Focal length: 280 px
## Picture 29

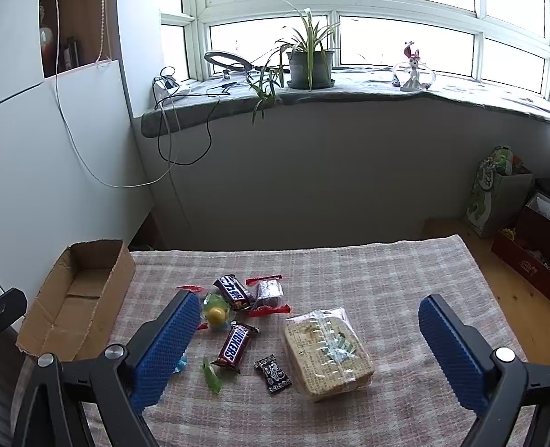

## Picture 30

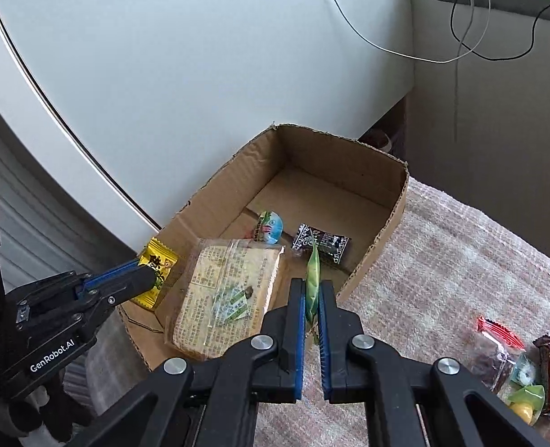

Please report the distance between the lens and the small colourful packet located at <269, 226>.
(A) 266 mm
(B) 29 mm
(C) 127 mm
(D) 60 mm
A
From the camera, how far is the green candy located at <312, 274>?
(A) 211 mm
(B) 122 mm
B
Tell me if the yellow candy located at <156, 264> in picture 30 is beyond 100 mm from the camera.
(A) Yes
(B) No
A
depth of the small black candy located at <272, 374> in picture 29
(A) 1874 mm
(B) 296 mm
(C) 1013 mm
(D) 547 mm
B
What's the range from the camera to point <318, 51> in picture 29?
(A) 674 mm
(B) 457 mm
A
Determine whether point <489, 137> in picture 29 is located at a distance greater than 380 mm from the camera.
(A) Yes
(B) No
A
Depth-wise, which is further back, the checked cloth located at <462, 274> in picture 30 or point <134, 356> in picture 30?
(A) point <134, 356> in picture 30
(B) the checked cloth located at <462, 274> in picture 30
A
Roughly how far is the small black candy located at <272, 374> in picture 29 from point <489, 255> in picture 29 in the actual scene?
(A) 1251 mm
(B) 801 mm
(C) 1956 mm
B
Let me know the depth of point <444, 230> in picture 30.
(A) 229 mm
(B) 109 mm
A
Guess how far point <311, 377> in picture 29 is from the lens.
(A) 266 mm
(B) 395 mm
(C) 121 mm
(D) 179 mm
A
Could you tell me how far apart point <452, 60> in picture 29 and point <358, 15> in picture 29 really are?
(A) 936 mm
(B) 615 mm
B
